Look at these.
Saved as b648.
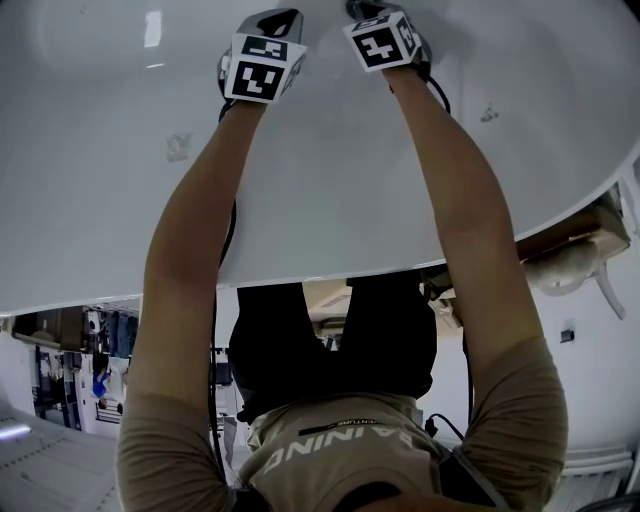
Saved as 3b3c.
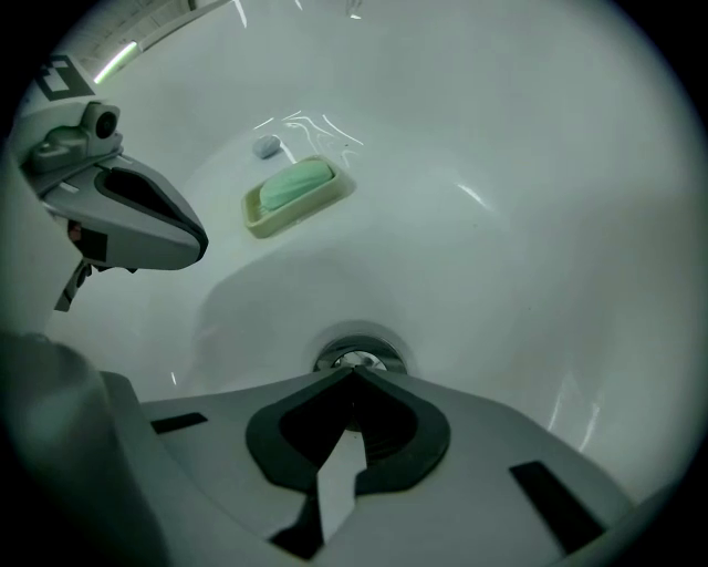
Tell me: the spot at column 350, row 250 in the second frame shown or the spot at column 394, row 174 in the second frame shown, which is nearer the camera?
spot at column 350, row 250 in the second frame shown
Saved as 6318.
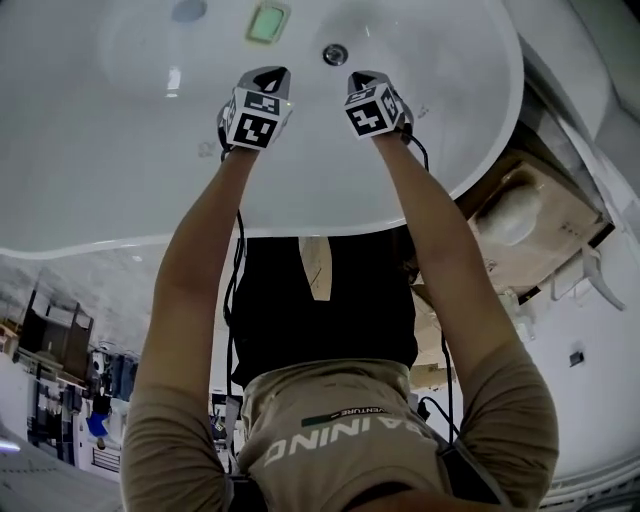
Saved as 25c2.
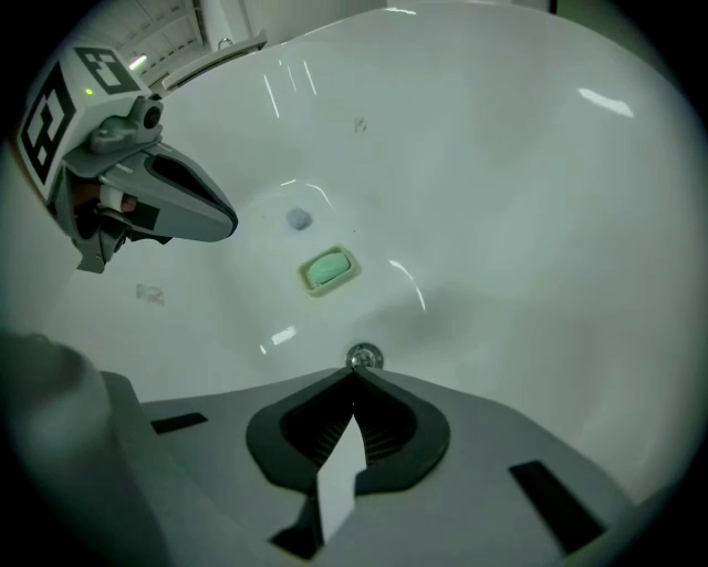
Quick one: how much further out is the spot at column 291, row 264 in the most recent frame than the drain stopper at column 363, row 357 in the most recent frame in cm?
10.7
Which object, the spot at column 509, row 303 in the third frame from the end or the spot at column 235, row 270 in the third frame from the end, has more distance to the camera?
spot at column 235, row 270 in the third frame from the end
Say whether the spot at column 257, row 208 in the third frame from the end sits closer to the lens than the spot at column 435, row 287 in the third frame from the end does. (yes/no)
no
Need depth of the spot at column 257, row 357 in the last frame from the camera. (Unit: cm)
31.8
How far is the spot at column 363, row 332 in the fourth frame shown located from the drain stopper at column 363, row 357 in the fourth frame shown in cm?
4.5
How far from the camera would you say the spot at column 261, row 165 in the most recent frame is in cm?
47.3
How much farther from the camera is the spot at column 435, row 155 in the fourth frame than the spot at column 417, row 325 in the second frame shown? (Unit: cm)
6.2
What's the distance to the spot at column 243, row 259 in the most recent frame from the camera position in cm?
42.9
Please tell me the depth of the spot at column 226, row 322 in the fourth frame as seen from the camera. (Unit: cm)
36.1
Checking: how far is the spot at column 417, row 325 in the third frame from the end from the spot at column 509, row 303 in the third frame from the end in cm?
7.4
